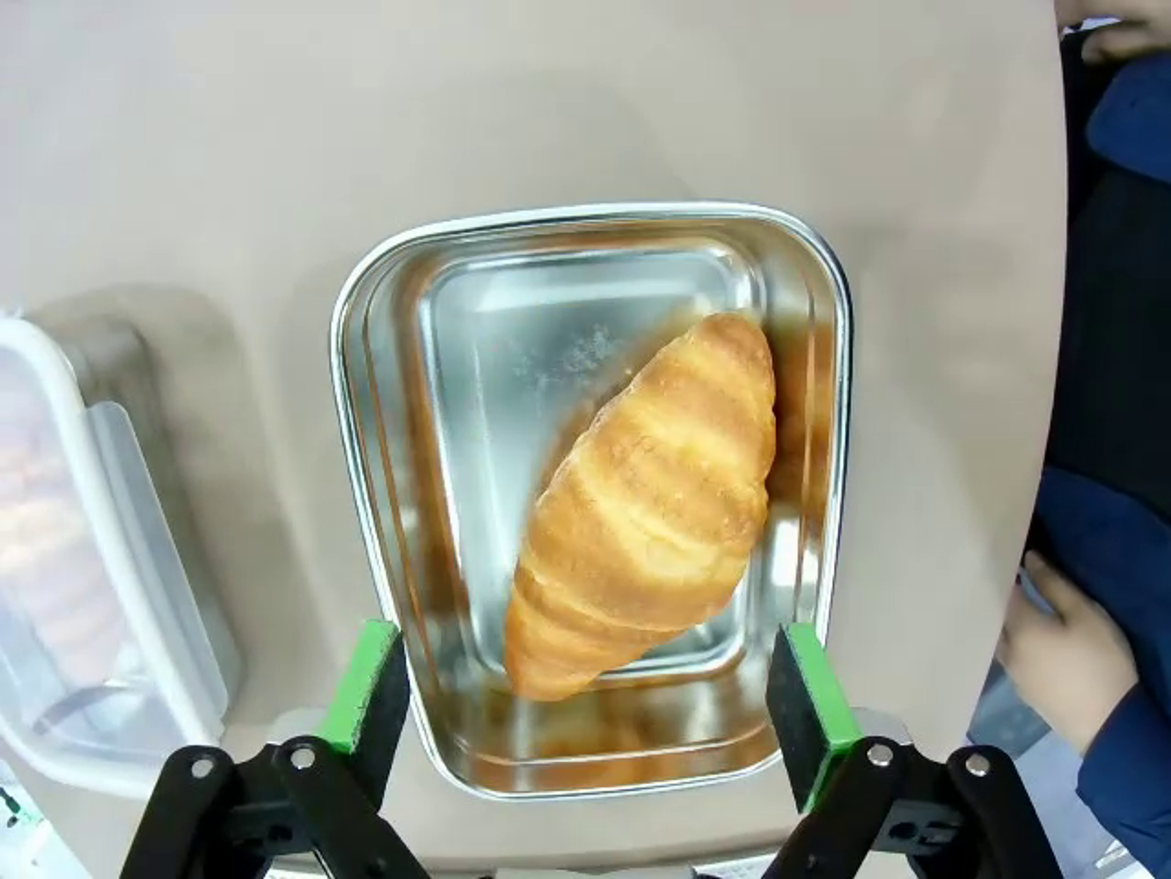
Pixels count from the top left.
**Question:** I need the width of the bread seen at column 643, row 504. Tell me briefly.
**Answer:** About 6.3 cm across.

